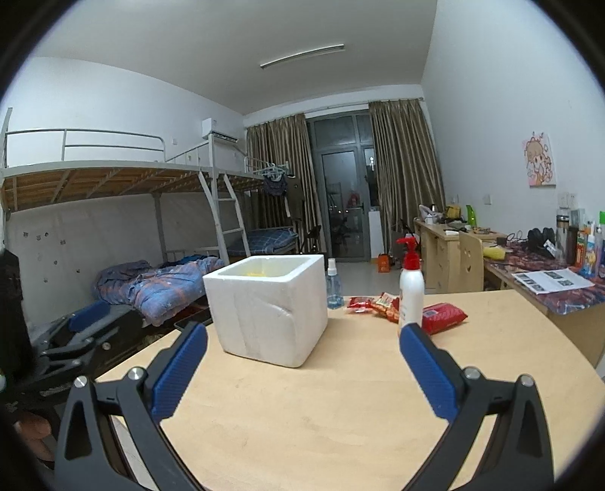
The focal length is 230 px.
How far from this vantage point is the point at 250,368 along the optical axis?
1.194ft

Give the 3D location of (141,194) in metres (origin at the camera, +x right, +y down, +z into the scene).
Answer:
(-1.806, -0.707, 2.065)

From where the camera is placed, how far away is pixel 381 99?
3.021 m

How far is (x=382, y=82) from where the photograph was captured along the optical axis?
286.2cm

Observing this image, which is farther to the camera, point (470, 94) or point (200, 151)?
point (200, 151)

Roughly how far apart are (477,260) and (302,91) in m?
3.802

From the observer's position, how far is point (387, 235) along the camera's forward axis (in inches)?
135.08

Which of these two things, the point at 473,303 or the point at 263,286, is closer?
the point at 263,286

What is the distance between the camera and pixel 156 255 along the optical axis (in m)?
2.285

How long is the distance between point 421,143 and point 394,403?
3769 millimetres

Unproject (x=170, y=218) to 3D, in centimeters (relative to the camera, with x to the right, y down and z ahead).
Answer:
(-163.2, -47.7, 251.1)

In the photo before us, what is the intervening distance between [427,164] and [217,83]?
341.2cm

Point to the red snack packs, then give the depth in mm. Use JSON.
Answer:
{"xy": [442, 315], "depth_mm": 386}

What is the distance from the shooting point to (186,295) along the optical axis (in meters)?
1.412

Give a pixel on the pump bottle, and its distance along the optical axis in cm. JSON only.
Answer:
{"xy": [411, 291], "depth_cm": 32.9}

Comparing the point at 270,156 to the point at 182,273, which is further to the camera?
the point at 270,156

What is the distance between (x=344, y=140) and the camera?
3550mm

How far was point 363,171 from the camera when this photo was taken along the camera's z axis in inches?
140.25

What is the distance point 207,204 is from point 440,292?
3.131 m

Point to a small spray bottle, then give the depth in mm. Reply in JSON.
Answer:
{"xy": [334, 285], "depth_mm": 575}
